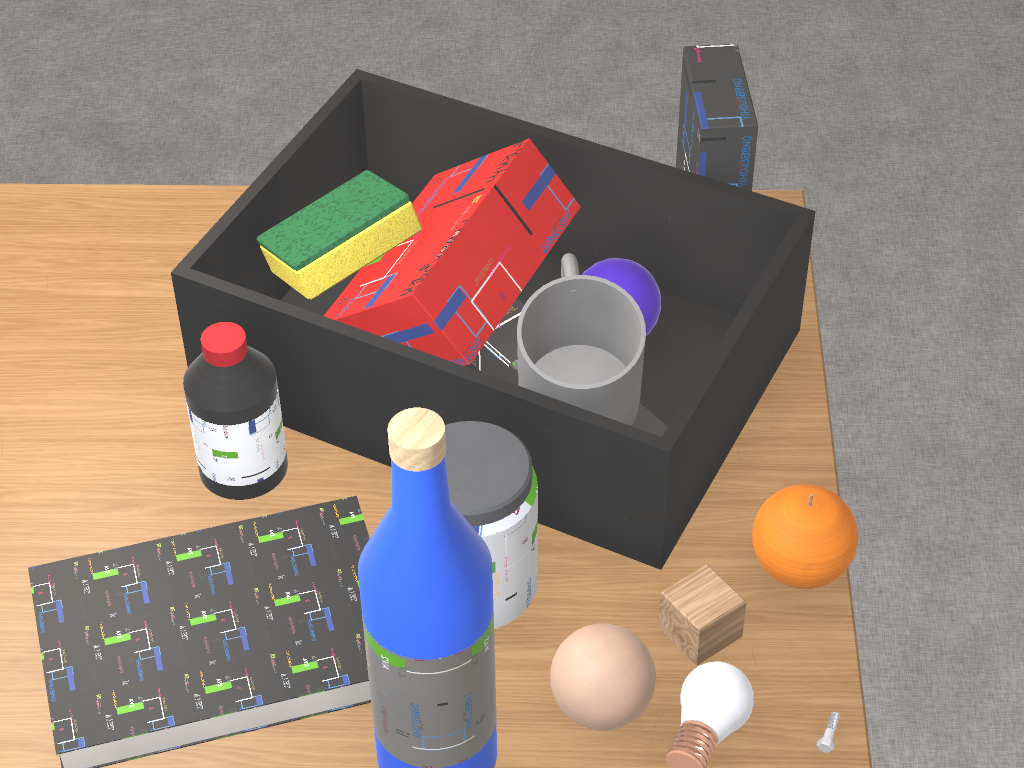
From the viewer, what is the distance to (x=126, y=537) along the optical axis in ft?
4.55

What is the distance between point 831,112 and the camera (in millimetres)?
2789

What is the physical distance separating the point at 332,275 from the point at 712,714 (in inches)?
16.56

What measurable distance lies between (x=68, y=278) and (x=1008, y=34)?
1767 millimetres

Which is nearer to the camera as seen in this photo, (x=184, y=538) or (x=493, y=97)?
(x=184, y=538)

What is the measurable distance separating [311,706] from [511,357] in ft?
1.02

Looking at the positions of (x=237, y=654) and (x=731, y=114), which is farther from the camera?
(x=731, y=114)

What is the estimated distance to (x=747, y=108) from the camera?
4.758 feet

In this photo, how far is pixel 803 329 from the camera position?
4.998 ft

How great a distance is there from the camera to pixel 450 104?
1.53 meters

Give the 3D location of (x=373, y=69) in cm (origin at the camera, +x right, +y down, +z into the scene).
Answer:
(-19.8, -45.1, 286.7)

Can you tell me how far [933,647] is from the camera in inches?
84.62

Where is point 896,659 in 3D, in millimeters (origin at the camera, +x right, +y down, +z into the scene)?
(411, 295, 2139)

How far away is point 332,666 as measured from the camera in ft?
4.20

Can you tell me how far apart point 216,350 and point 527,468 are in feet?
0.75

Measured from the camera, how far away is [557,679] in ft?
4.08

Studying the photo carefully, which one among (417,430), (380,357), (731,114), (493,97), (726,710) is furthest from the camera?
(493,97)
